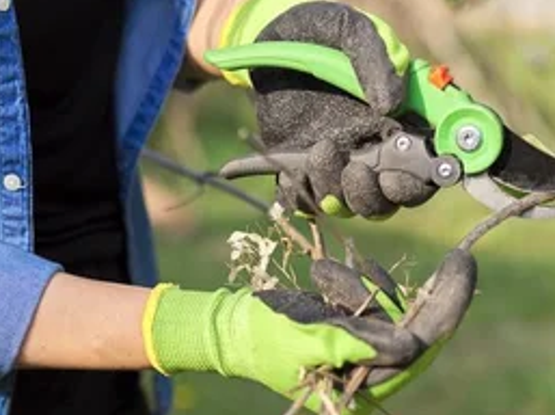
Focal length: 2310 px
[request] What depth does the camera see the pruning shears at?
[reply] About 1.27 meters.
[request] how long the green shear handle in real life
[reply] About 0.17 meters.
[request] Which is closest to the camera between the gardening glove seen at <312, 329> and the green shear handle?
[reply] The gardening glove.
